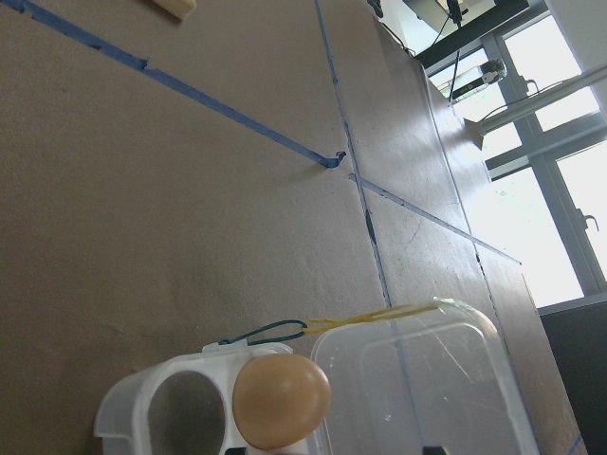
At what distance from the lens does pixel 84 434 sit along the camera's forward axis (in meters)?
0.178

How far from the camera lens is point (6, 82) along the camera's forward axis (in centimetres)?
20.2

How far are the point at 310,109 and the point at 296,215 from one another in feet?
0.478

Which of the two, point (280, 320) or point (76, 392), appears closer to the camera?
point (76, 392)

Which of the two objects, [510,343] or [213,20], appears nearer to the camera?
[213,20]

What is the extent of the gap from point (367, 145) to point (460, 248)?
28.2cm

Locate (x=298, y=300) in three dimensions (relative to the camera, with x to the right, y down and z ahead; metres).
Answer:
(-0.004, 0.052, 0.323)

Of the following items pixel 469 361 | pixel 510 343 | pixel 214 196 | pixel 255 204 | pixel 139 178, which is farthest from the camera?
pixel 510 343

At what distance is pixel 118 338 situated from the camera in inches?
8.00

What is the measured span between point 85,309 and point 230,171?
0.147 metres

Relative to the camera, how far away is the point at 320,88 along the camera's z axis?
0.492 metres

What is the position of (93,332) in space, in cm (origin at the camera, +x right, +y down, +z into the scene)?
(-9.3, 4.5, 19.5)

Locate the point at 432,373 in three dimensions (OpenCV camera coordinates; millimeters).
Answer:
(66, 74, 227)

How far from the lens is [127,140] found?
248mm

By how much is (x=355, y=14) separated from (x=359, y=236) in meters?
0.449

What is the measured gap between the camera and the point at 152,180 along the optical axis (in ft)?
0.828

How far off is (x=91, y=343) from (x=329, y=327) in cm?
10.9

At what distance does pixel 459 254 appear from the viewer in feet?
2.310

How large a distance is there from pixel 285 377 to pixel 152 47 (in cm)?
22.8

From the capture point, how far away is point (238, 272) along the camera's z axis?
0.283 metres

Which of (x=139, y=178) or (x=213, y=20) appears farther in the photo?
(x=213, y=20)

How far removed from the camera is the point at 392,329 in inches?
9.15

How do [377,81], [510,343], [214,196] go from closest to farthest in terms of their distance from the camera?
[214,196]
[377,81]
[510,343]
